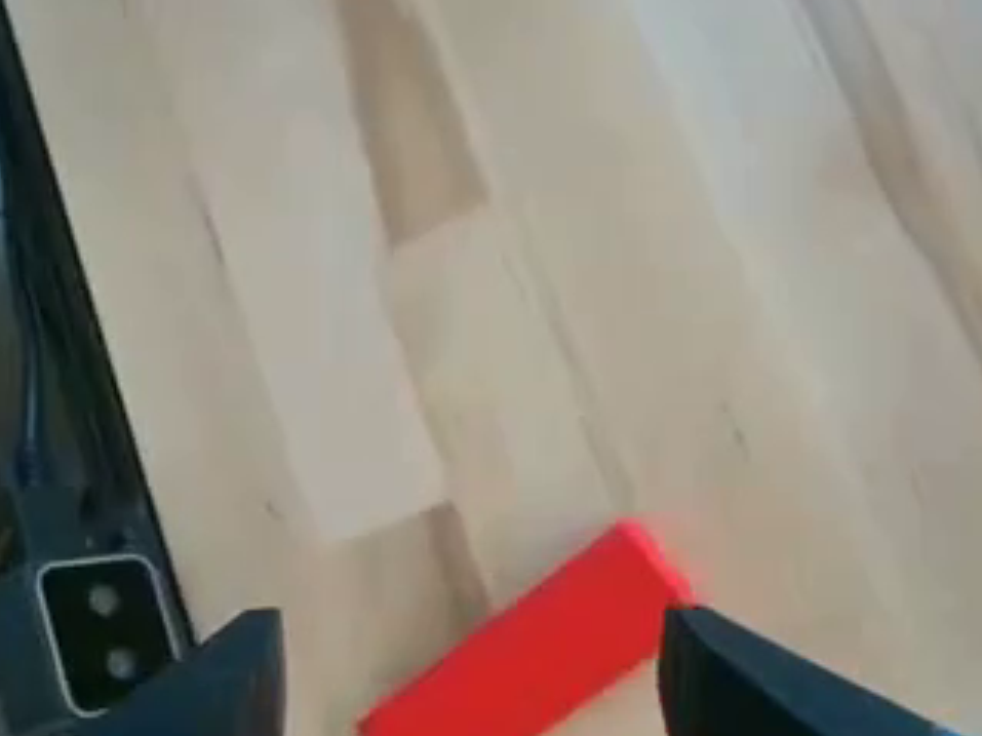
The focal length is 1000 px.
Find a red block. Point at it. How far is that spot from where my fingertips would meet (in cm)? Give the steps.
Where the fingertips would meet: at (486, 646), depth ≈ 10.9 cm
Red block: at (577, 632), depth ≈ 23.8 cm
Ahead = object depth - fingertip depth = 23.8 - 10.9 = 12.9 cm
Right of the fingertips ≈ 3.4 cm
Down from the fingertips ≈ 1.9 cm
Distance = sqrt(ahead^2 + right^2 + down^2) = sqrt(12.9^2 + 3.4^2 + 1.9^2) = 13.5 cm
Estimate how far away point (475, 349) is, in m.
0.27
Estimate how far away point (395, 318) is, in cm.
27.6
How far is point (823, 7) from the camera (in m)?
0.23
